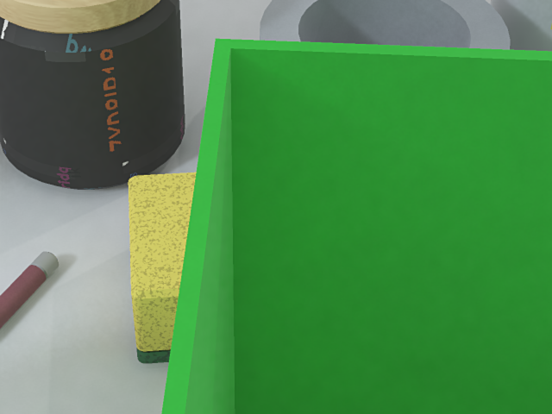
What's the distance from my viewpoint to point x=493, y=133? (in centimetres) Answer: About 30.6 cm
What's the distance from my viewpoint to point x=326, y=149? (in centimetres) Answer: About 31.2 cm
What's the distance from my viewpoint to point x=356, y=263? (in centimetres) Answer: About 34.0 cm
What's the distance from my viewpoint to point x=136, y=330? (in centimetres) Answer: About 42.3 cm
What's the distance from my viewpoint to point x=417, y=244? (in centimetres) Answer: About 33.4 cm
